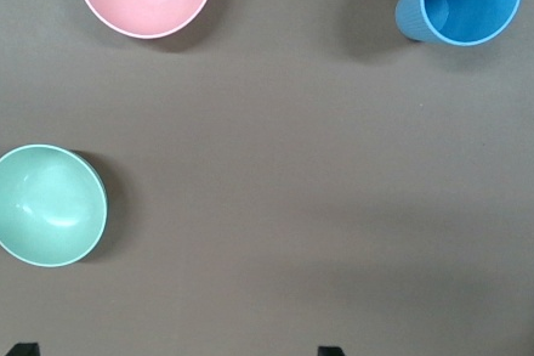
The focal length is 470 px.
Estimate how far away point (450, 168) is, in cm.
52.2
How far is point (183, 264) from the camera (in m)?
0.559
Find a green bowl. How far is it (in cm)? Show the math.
Pixel: (43, 195)
Edge pixels: (44, 145), (44, 265)
Apparent size = 265 - 145 = 120 px
True size ≈ 13.3 cm
Distance = focal length × true size / apparent size = 470 × 13.3 / 120 = 52.1 cm
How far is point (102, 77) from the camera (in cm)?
52.1
